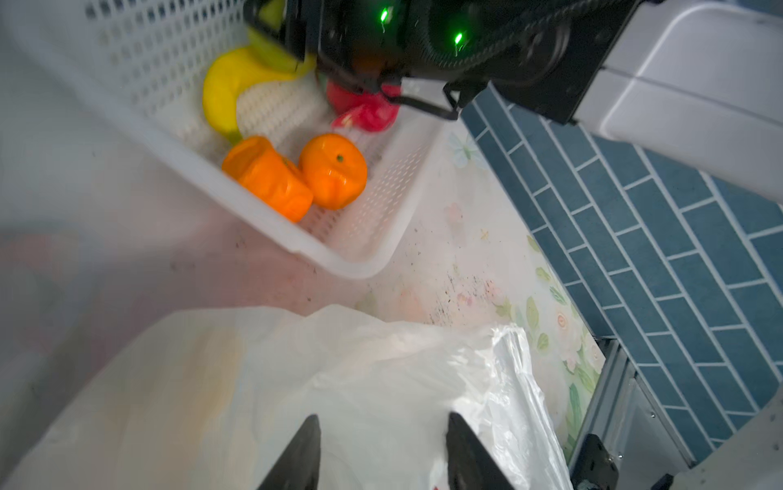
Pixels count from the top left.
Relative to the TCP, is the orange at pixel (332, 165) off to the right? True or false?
false
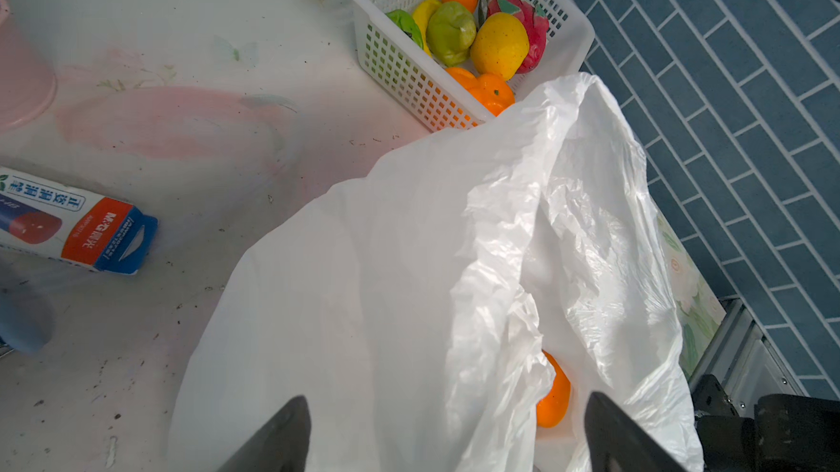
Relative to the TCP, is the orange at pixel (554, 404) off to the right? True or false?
true
